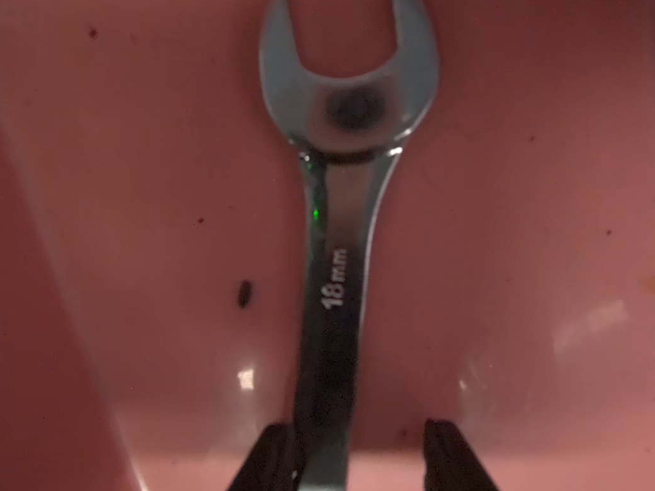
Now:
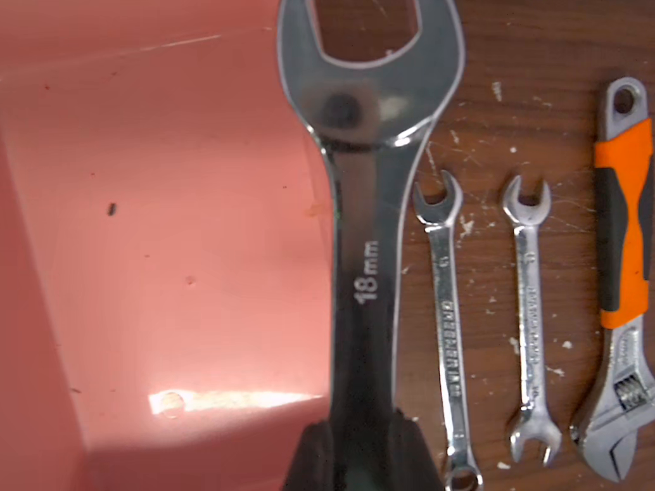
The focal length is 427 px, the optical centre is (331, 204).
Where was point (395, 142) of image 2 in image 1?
moved
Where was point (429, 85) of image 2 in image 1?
moved
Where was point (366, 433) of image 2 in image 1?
on the gripper
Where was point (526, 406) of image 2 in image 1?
out of view
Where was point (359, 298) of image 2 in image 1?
moved
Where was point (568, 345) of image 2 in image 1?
out of view
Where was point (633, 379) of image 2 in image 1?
out of view
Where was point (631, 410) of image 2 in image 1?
out of view
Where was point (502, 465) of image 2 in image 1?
out of view
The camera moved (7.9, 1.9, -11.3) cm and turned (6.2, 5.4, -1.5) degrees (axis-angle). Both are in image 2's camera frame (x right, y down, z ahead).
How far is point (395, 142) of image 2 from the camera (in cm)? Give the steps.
Same point in image 1: it moved, so can't triangulate
Estimated depth ≈ 8.6 cm
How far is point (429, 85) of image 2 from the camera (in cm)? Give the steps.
Same point in image 1: it moved, so can't triangulate
Estimated depth ≈ 8.6 cm
